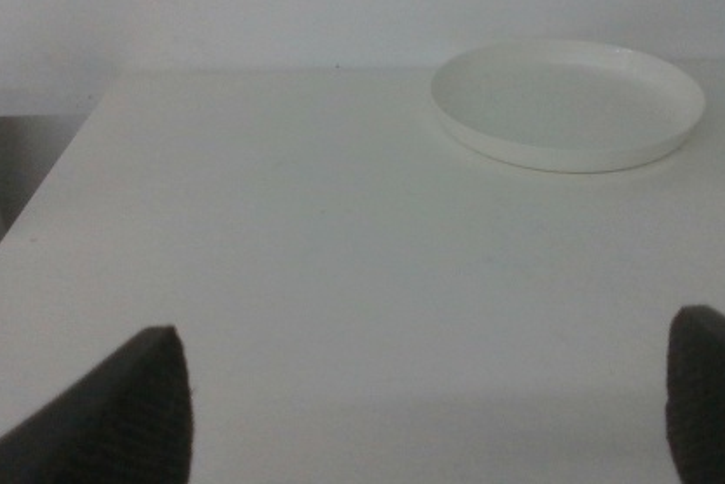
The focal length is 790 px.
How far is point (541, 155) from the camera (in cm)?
47.5
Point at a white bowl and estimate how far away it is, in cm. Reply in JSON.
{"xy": [562, 107], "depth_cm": 55.9}
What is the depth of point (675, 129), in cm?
52.0
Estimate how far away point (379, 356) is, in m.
0.348
